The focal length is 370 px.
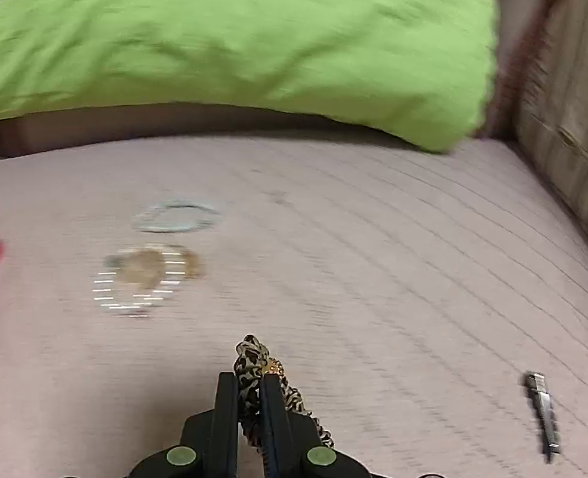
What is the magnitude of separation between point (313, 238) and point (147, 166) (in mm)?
222

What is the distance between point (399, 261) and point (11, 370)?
1.026 ft

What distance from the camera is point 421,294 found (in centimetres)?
26.2

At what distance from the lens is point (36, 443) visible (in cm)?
16.0

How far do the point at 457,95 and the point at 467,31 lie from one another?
89 millimetres

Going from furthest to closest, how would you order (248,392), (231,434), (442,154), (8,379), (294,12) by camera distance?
(442,154), (294,12), (8,379), (248,392), (231,434)

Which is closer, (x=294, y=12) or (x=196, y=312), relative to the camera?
(x=196, y=312)

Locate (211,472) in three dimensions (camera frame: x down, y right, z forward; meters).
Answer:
(0.049, -0.017, 0.065)

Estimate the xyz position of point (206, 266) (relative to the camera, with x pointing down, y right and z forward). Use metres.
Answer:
(0.021, -0.068, 0.279)

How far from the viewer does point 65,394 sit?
0.625 ft

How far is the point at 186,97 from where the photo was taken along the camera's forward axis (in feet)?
1.275

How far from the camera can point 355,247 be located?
29.7 cm

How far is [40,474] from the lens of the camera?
14.6 centimetres

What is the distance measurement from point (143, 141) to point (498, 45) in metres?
0.533

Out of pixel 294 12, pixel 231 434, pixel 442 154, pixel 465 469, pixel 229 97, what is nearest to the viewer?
pixel 231 434

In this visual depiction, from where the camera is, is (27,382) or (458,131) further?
(458,131)

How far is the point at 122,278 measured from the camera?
0.875 feet

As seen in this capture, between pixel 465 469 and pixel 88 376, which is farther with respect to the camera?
pixel 88 376

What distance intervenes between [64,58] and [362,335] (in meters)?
0.433

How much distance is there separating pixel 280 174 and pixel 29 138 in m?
0.423

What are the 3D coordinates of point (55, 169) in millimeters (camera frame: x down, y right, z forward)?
(-103, -309, 408)

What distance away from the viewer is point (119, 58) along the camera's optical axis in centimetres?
34.3

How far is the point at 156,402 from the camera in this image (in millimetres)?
194
